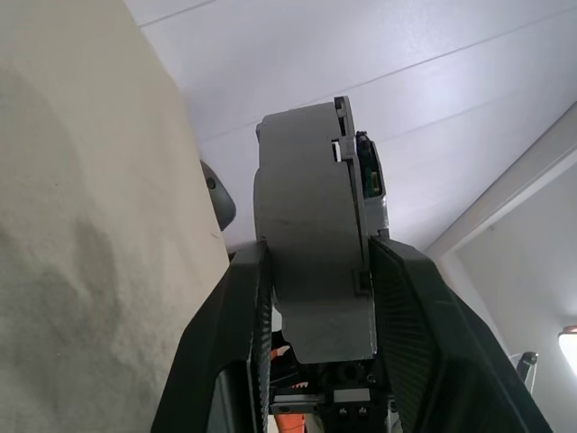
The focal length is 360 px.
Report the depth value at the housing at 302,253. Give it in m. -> 0.094
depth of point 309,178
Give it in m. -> 0.098
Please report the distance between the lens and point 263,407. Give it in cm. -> 7.0
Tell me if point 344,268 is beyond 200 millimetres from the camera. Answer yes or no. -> no
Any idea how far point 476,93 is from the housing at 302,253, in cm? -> 105.6
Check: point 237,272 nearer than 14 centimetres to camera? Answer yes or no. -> yes
